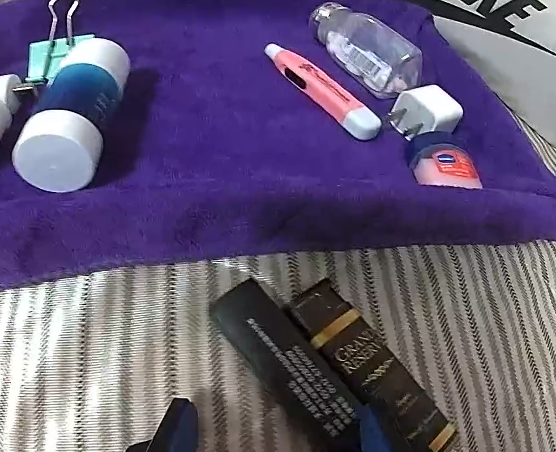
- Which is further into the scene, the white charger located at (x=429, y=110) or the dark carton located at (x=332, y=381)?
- The more distant is the white charger.
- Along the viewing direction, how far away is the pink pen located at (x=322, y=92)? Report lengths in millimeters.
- That's 208 millimetres.
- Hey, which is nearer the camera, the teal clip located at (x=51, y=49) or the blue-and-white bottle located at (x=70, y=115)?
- The blue-and-white bottle, I think.
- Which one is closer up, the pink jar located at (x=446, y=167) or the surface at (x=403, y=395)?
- Going with the surface at (x=403, y=395).
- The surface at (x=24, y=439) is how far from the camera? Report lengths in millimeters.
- 100 millimetres.
